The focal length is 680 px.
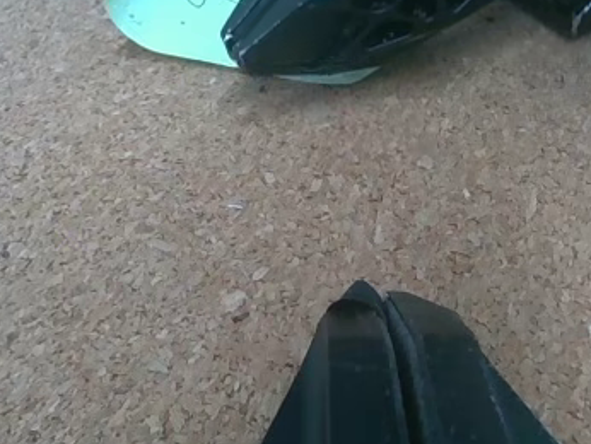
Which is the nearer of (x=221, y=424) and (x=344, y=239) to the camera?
(x=221, y=424)

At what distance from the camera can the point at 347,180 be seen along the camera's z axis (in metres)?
0.13

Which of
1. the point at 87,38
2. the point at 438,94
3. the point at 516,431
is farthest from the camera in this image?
the point at 87,38

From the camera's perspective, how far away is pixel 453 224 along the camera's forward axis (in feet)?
0.39

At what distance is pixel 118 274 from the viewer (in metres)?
0.12

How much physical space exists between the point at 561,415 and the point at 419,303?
0.087ft

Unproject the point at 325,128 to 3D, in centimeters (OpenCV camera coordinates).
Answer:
(0.6, -1.9, 14.2)

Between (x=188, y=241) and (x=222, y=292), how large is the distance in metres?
0.01

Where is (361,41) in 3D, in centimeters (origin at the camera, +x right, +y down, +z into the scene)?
(1.3, -3.6, 13.7)

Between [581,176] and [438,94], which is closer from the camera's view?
[581,176]

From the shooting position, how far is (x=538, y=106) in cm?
14.1

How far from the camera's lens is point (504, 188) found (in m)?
0.12

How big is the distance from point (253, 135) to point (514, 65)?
6.2 cm

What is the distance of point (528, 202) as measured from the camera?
12.2cm

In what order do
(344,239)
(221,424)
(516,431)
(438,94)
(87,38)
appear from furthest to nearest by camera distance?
(87,38)
(438,94)
(344,239)
(221,424)
(516,431)

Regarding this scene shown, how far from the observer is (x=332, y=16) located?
0.428ft

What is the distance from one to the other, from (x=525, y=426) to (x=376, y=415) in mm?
17

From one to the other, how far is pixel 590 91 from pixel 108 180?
10.3 centimetres

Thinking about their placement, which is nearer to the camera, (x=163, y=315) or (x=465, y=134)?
(x=163, y=315)

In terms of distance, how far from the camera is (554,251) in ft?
0.37

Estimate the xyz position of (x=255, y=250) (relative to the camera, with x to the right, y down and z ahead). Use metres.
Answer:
(-0.007, 0.005, 0.119)

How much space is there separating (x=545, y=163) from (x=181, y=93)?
8.1 cm

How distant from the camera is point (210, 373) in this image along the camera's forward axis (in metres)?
0.10
